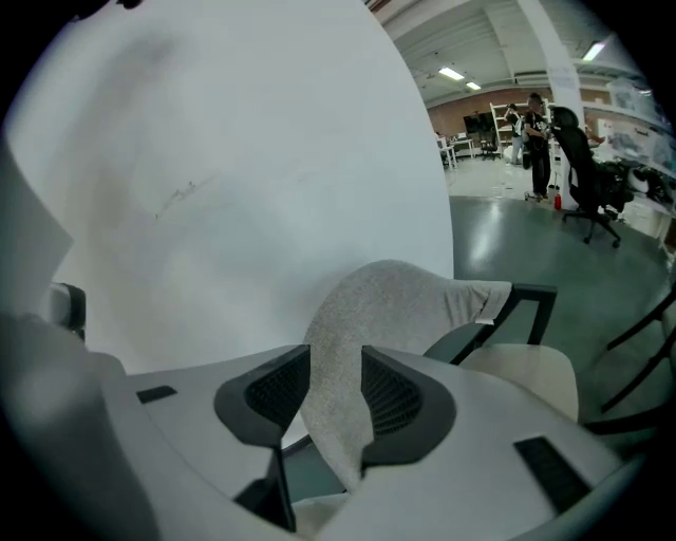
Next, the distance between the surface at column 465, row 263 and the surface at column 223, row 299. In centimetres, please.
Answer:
147.7 centimetres
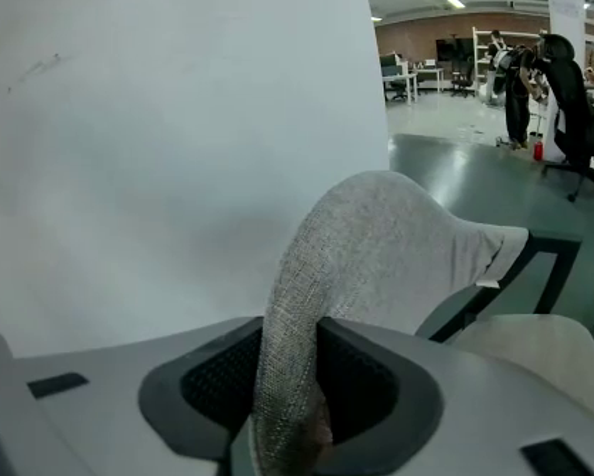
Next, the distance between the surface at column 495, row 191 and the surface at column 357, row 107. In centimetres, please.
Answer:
140.0 centimetres
